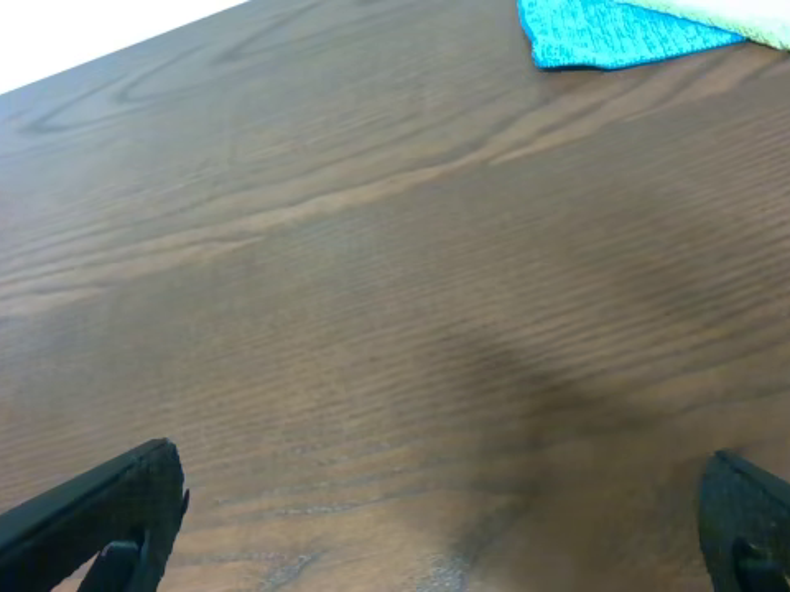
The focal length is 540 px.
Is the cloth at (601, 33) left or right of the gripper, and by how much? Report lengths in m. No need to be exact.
0.10 m right.
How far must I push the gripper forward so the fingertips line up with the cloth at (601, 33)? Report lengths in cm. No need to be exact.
30 cm.
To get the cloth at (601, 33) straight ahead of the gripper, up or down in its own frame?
Up.
